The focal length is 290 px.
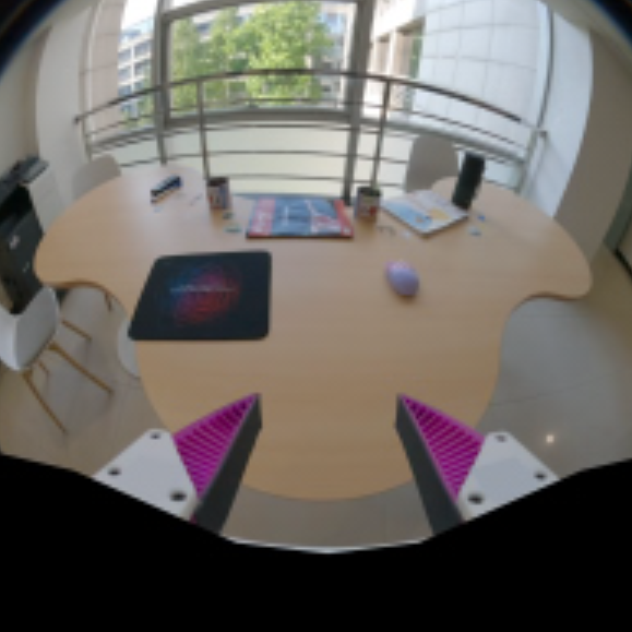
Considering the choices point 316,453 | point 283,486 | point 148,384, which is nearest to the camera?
point 283,486

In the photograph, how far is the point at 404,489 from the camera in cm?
95.5

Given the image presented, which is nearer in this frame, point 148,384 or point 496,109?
point 148,384

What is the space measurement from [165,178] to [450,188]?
46.67 inches

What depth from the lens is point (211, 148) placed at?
1802 mm

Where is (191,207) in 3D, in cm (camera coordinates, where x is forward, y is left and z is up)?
(79.5, 39.6, 33.2)

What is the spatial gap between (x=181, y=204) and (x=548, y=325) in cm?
234.4

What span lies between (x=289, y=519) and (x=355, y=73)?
239.2cm

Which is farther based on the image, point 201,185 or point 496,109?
point 496,109

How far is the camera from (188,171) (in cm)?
99.5

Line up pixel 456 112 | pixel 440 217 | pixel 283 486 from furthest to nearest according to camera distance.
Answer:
pixel 456 112 > pixel 440 217 > pixel 283 486

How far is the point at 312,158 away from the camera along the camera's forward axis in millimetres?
1899

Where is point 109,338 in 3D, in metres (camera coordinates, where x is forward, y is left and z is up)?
(1.293, 1.161, -0.154)

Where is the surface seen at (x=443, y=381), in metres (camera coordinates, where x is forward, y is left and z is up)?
(0.462, -0.223, -0.119)

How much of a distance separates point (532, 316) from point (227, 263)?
2.057 meters

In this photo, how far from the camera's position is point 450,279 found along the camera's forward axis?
63.4 centimetres

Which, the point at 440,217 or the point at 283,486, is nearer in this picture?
the point at 283,486

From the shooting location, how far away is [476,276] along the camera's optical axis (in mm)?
649

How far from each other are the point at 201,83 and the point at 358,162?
1.334 metres

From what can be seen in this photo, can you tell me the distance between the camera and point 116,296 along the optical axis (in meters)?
0.546

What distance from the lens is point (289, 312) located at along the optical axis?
21.53 inches

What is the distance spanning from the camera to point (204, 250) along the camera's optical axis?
0.659m

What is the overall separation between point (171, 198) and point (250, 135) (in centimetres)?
127.8
